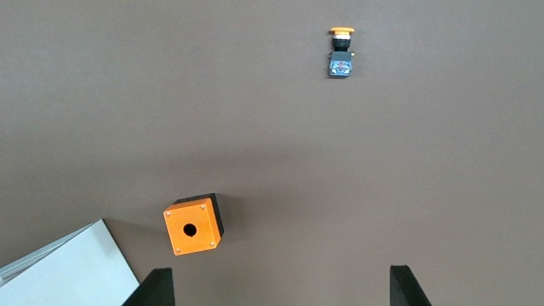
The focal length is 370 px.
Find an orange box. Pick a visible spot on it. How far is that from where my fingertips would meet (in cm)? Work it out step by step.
Where the fingertips would meet: at (281, 273), depth ~ 16.4 cm
Orange box: at (193, 219), depth ~ 59.1 cm
Ahead = object depth - fingertip depth = 59.1 - 16.4 = 42.7 cm
Right of the fingertips ~ -17.1 cm
Down from the fingertips ~ 6.9 cm
Straight-line distance = sqrt(ahead**2 + right**2 + down**2) = sqrt(42.7**2 + (-17.1)**2 + 6.9**2) = 46.5 cm
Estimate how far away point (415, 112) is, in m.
0.624
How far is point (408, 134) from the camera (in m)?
0.630
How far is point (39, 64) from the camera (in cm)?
61.7
